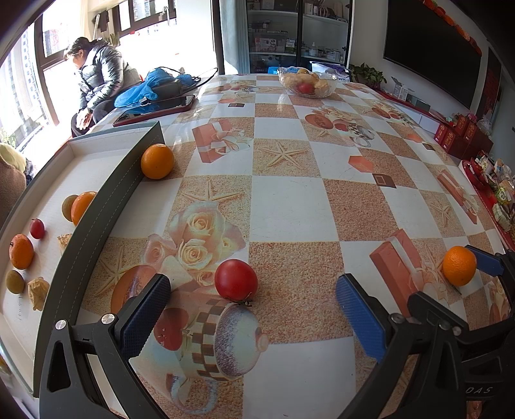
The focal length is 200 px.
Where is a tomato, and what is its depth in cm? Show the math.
Location: (236, 279)
Opposite edges: (214, 280), (257, 280)
Apparent span = 257 - 214 = 43 px
True span ~ 2.3 cm
Distance from the camera = focal length * true span / apparent span = 200 * 2.3 / 43 = 10.7 cm
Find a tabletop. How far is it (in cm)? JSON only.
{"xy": [290, 209], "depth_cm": 14.7}
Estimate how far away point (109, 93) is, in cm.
78.9
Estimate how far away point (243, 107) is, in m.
0.28
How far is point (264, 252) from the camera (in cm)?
12.7
